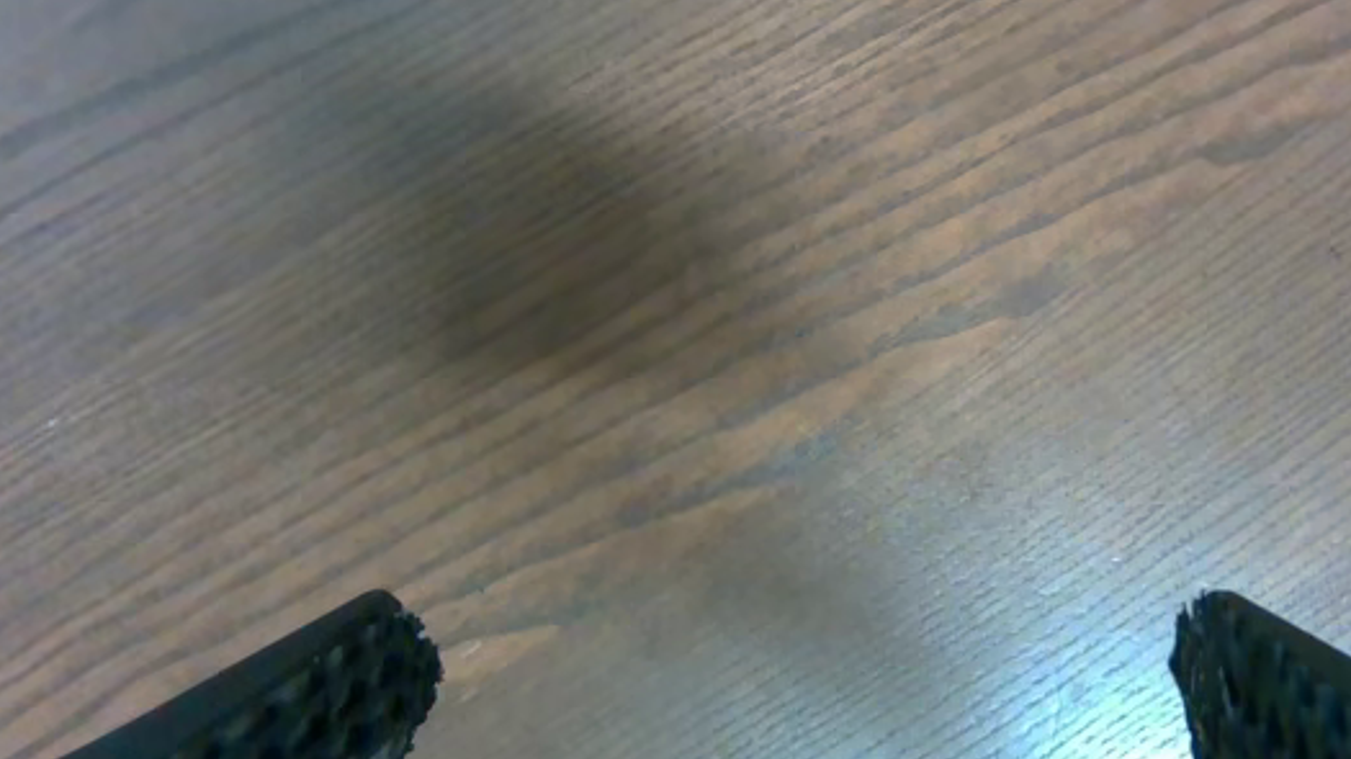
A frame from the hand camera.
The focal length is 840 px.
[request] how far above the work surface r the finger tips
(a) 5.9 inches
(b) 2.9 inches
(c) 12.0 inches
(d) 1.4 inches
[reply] a
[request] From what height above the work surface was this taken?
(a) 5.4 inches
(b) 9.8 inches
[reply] b
